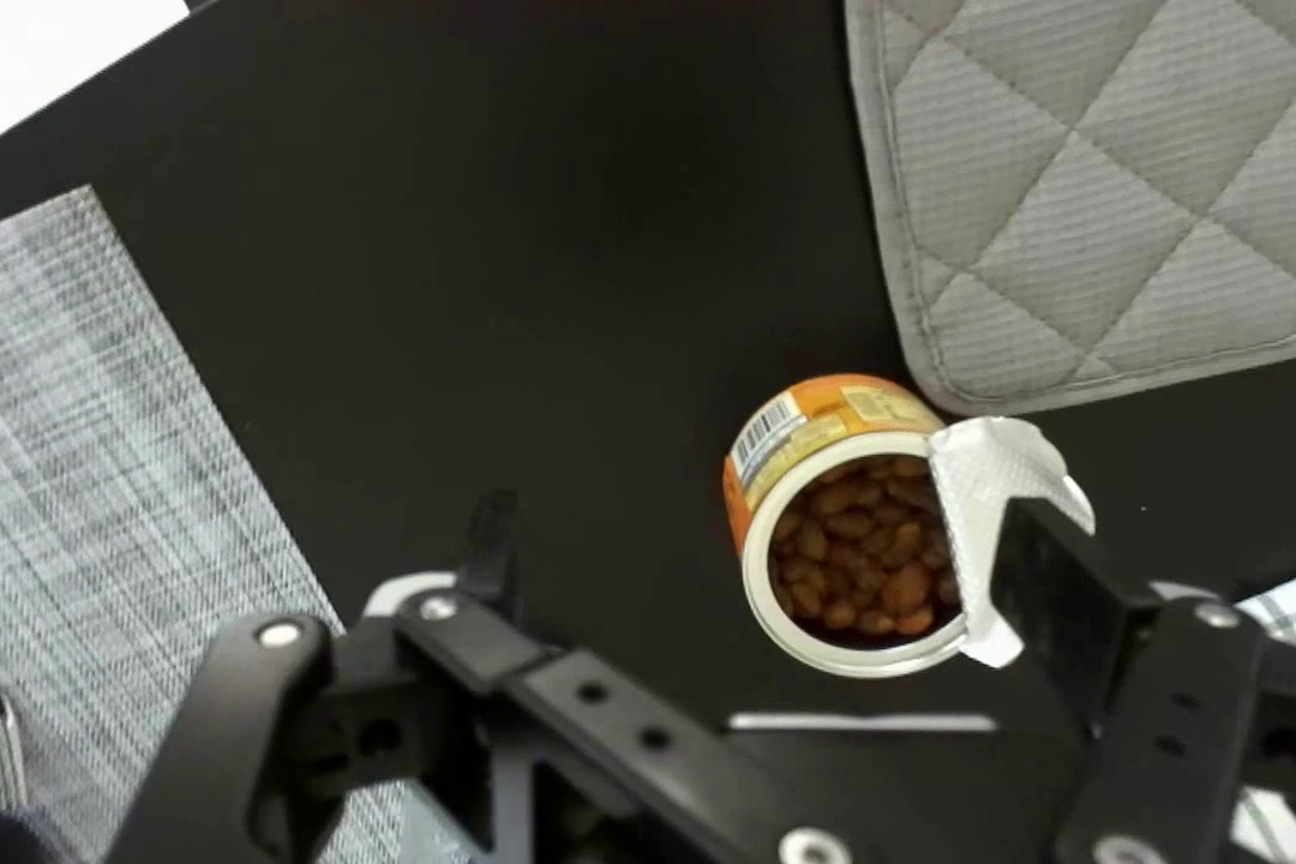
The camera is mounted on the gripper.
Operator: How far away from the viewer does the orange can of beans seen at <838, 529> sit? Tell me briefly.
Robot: 0.296 m.
